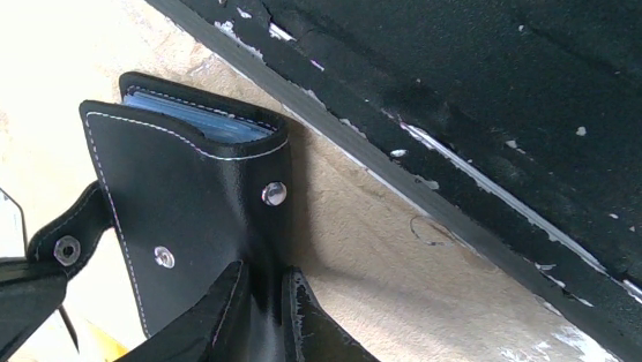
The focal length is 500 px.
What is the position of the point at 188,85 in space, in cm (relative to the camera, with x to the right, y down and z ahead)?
(-3.9, -2.8, 14.7)

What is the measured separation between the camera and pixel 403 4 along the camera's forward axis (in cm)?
9.8

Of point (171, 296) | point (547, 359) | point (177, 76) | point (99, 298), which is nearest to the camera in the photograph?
point (547, 359)

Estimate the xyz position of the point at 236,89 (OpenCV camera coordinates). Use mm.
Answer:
(-24, -25, 137)

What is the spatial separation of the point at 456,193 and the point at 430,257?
23mm

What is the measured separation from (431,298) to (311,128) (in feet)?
0.177

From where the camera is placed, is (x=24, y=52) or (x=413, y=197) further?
(x=24, y=52)

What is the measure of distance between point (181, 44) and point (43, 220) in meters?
0.163

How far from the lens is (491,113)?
0.321 feet

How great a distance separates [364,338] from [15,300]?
0.105 m

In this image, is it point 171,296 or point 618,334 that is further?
point 171,296

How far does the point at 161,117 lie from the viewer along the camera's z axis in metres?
0.135

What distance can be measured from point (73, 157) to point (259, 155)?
0.121 metres

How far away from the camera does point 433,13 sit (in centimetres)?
9.5

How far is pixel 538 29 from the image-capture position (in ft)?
0.285

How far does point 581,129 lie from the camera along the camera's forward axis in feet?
0.296

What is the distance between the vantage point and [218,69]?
0.137 m

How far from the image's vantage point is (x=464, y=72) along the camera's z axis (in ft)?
0.319

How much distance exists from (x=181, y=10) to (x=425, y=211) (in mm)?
84

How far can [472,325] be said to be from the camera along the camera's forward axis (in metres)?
0.126

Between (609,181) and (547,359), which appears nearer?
(609,181)

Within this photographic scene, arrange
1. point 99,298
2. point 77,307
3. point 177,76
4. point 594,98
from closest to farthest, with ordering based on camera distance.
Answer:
point 594,98
point 177,76
point 99,298
point 77,307

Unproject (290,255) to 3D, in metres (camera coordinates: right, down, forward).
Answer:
(-0.009, 0.021, 0.142)
